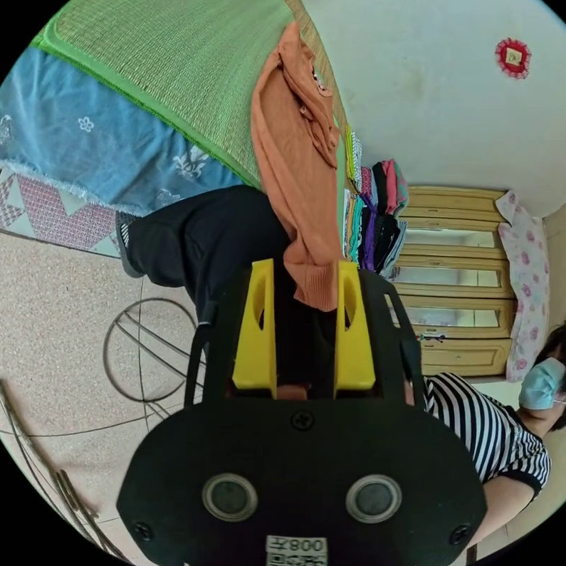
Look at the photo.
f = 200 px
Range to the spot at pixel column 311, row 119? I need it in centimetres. ~48.5 cm
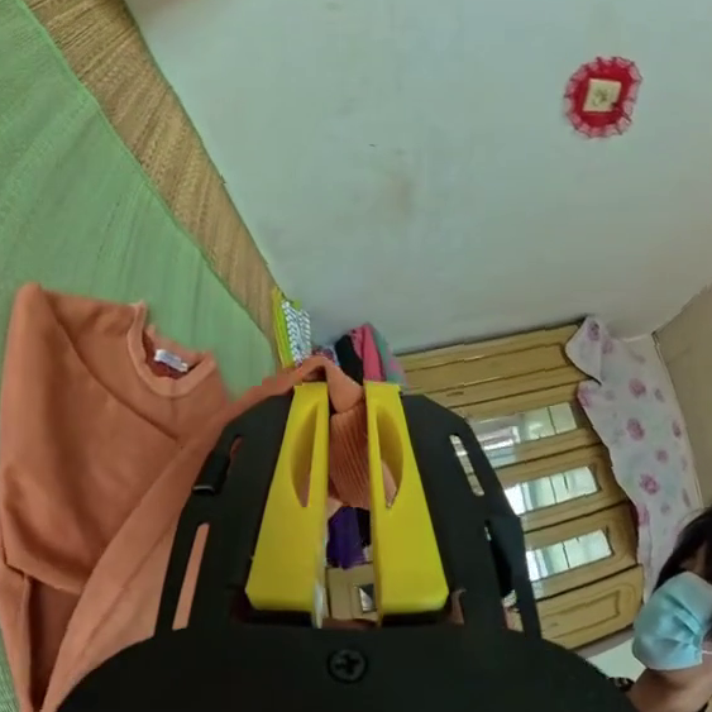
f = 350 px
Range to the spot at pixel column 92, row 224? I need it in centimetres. ~38.6 cm
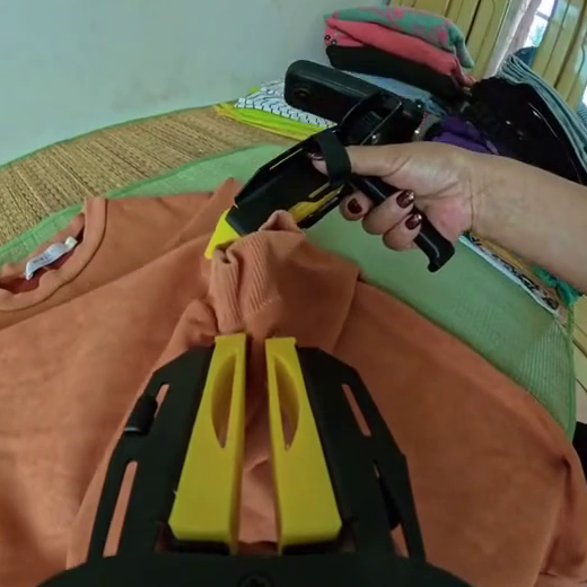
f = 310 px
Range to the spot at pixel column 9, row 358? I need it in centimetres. ~22.9 cm
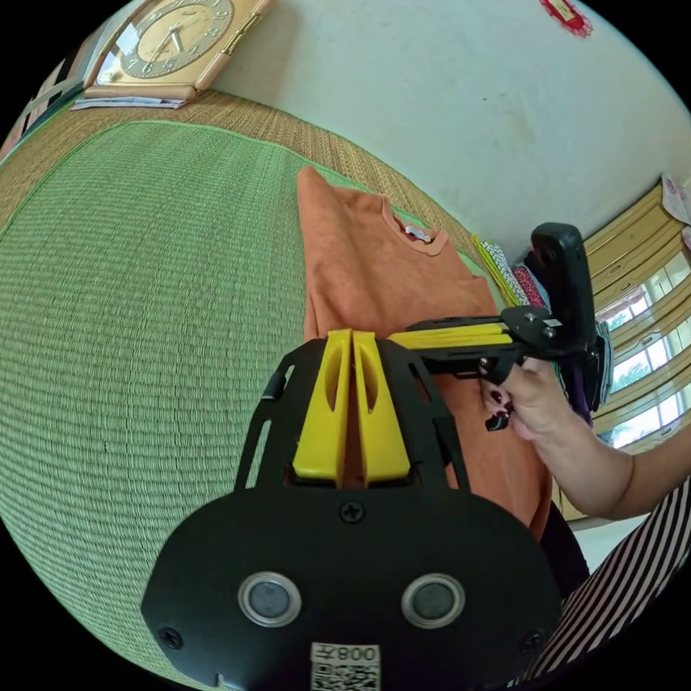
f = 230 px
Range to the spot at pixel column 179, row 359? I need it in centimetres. ~14.1 cm
